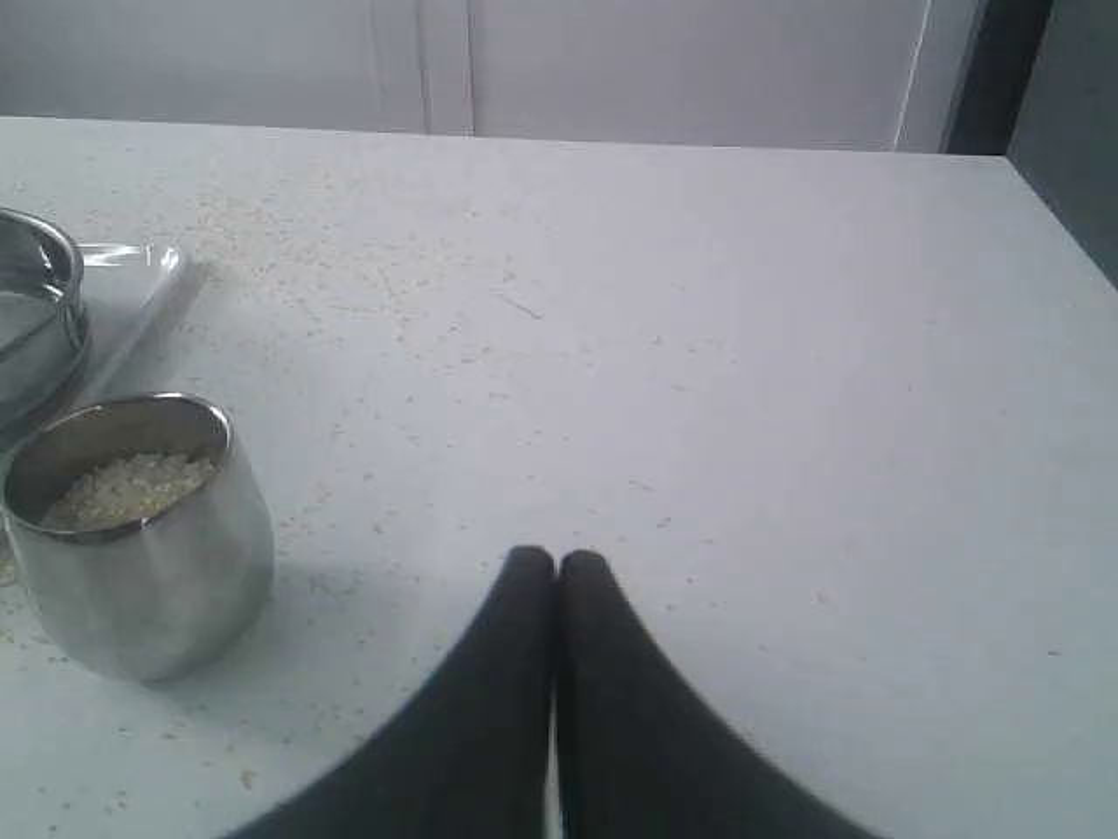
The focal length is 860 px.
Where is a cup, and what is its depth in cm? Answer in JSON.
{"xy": [145, 537], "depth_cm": 26.4}
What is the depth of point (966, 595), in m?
0.337
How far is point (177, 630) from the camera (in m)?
0.289
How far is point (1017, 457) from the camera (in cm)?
40.4
